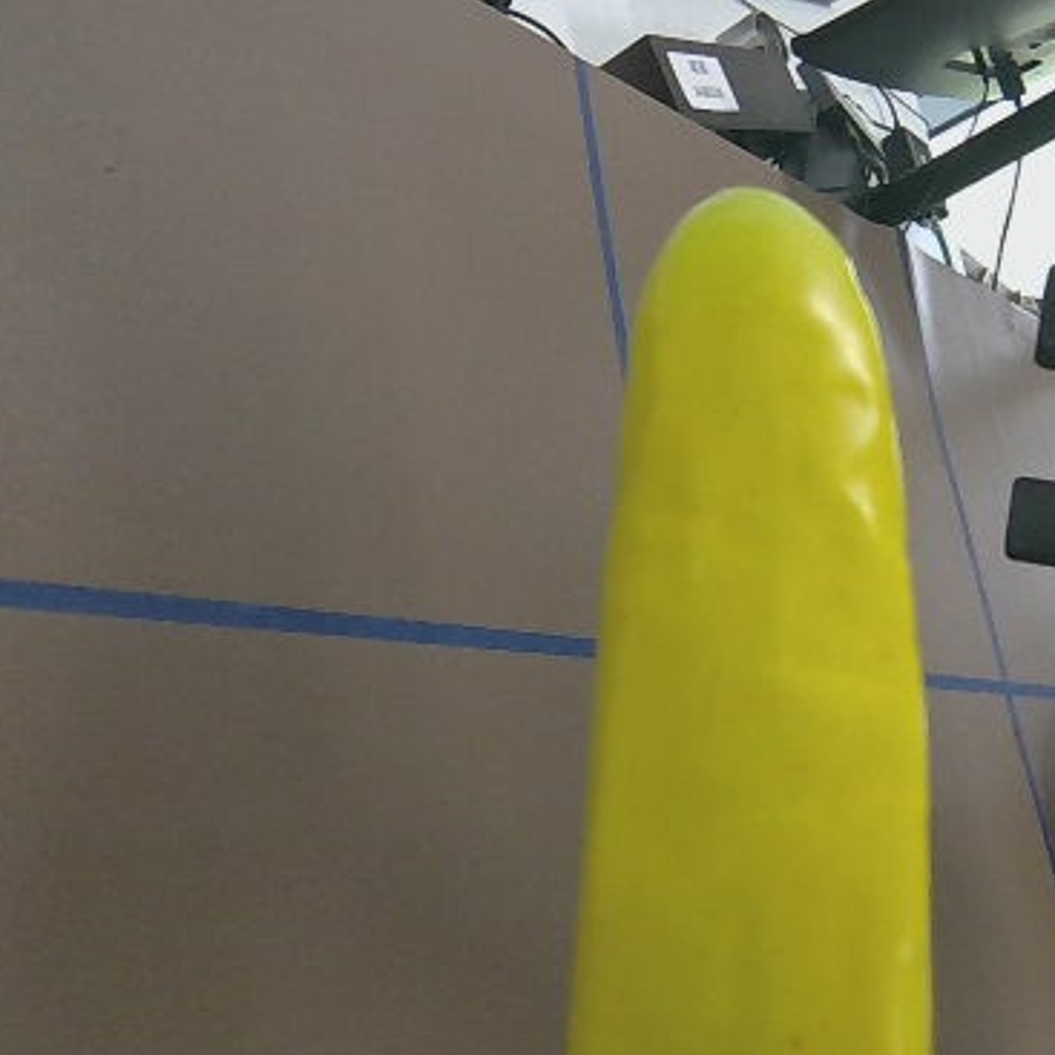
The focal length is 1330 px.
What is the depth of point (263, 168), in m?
0.623
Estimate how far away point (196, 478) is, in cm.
53.5
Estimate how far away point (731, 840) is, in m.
0.137
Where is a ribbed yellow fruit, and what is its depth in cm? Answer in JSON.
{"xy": [754, 889], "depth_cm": 13.4}
